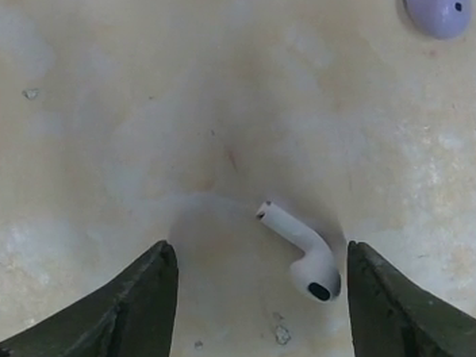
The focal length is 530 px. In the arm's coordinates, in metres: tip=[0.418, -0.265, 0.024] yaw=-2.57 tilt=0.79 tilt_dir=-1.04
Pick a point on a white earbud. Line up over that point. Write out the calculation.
White earbud: pixel (314, 272)
Going straight down, the gripper lands at: (262, 252)
Offset right in the picture ≈ 0.015 m
Offset up in the picture ≈ -0.005 m
Picture right, in the arm's axes = (cos(yaw), sin(yaw)) = (cos(-2.57), sin(-2.57)) = (-0.841, -0.541)
Picture up, in the arm's axes = (-sin(yaw), cos(yaw)) = (0.541, -0.841)
Move = offset right × picture right + offset up × picture up = 0.015 × (-0.841, -0.541) + (-0.005) × (0.541, -0.841) = (-0.015, -0.004) m
Target = tip + move = (0.418, -0.265) + (-0.015, -0.004) = (0.403, -0.269) m
Length of the move = √((-0.015)² + (-0.004)²) = 0.016 m
Lined up before moving (within 0.02 m)? 0.016 < 0.02, so yes
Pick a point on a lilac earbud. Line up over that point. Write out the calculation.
Lilac earbud: pixel (437, 6)
Going straight down, the gripper lands at: (262, 252)
Offset right in the picture ≈ 0.047 m
Offset up in the picture ≈ 0.067 m
Picture right, in the arm's axes = (cos(yaw), sin(yaw)) = (cos(-2.57), sin(-2.57)) = (-0.841, -0.541)
Picture up, in the arm's axes = (-sin(yaw), cos(yaw)) = (0.541, -0.841)
Move = offset right × picture right + offset up × picture up = 0.047 × (-0.841, -0.541) + 0.067 × (0.541, -0.841) = (-0.003, -0.082) m
Target = tip + move = (0.418, -0.265) + (-0.003, -0.082) = (0.415, -0.347) m
Length of the move = √((-0.003)² + (-0.082)²) = 0.082 m
Lined up before moving (within 0.02 m)? 0.082 ≥ 0.02, so no
